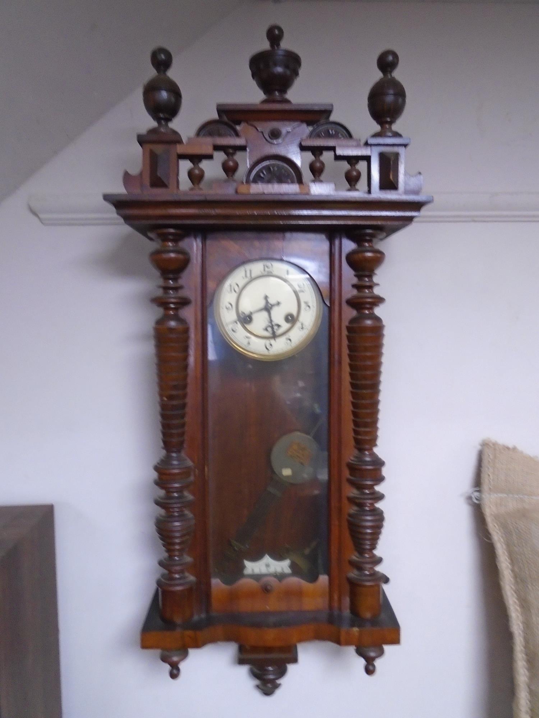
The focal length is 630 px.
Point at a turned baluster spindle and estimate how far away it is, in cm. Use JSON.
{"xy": [173, 429], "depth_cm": 92.9}
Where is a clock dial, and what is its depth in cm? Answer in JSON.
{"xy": [268, 308], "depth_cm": 95.5}
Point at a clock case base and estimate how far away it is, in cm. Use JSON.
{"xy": [269, 636], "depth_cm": 92.8}
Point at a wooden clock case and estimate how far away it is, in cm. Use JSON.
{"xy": [351, 347], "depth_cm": 92.4}
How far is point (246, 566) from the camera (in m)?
0.98
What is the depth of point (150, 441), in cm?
114.0
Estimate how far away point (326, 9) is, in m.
1.14
